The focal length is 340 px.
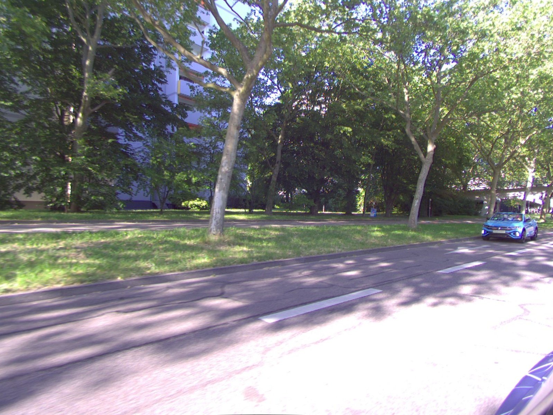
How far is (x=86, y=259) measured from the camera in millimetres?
7205

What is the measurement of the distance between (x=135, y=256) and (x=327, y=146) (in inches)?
860

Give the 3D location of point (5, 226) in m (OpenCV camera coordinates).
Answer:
(-9.10, 0.60, 11.12)

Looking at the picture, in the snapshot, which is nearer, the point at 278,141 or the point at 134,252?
the point at 134,252

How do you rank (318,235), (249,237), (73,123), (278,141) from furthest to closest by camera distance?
(278,141)
(73,123)
(318,235)
(249,237)

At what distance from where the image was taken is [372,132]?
2433 centimetres

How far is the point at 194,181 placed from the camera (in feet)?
62.0

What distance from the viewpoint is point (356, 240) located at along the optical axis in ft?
42.7

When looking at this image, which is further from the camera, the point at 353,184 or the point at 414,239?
the point at 353,184

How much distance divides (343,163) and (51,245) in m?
19.6

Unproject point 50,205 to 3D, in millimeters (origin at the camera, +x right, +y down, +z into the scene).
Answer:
(-12415, -89, 18313)

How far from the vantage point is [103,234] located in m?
9.91

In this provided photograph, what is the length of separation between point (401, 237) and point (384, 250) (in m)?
3.00

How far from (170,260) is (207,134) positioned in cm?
1081

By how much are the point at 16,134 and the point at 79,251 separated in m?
13.0

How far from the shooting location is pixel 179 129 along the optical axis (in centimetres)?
1917

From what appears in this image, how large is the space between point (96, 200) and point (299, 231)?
9.82m

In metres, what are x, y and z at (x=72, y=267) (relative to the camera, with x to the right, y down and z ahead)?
(-4.04, 1.14, 6.62)

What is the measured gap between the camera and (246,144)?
67.0 feet

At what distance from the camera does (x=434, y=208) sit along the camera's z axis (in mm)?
44207

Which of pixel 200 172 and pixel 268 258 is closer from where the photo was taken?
pixel 268 258

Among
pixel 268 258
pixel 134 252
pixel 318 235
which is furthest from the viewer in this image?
pixel 318 235

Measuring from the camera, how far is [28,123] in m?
16.5
